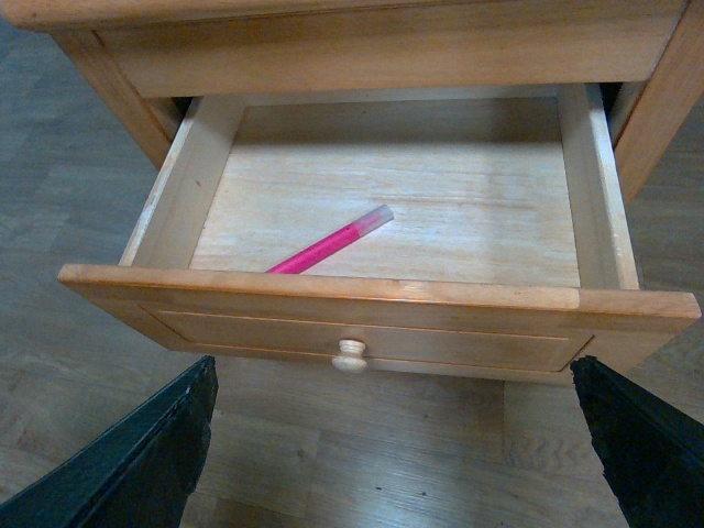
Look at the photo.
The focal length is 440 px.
### What's the camera depth reading for the point at <667, 124>?
A: 6 cm
B: 18 cm
C: 11 cm
D: 31 cm
D

### What is the depth value of the pink marker at <327, 243>?
A: 78 cm
B: 38 cm
B

### need distance the pink marker at <327, 243> to the round knob at <349, 353>
A: 11 cm
B: 19 cm
A

### How far is it from the open drawer at <462, 342> over to the point at <139, 365>?
A: 60 cm
B: 94 cm
A

